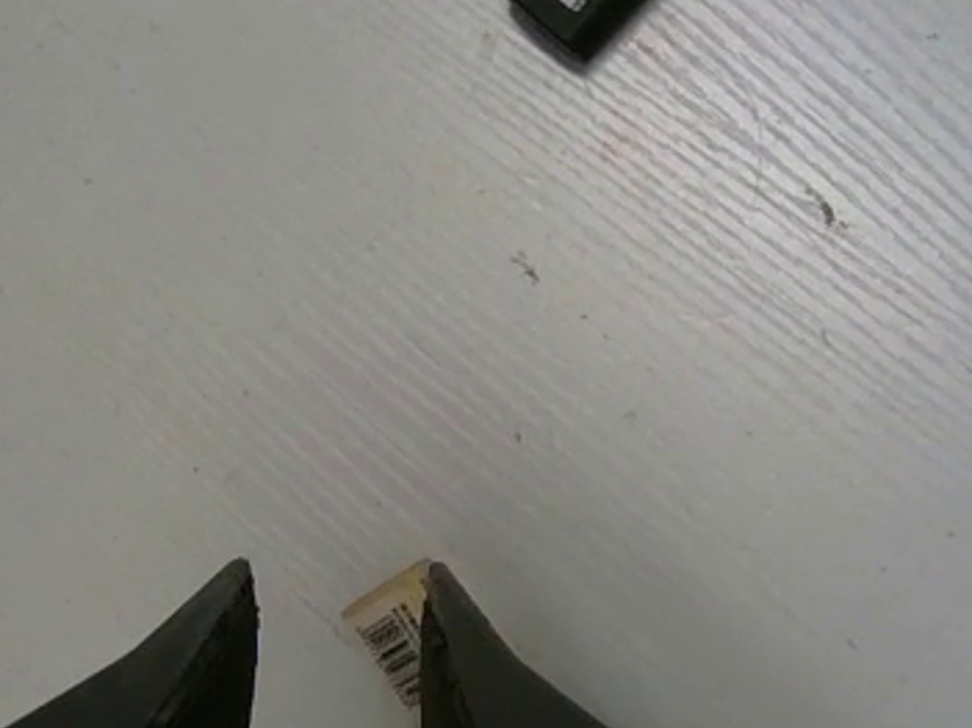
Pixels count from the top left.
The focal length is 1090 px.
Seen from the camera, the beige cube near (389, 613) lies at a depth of twenty-four centimetres.
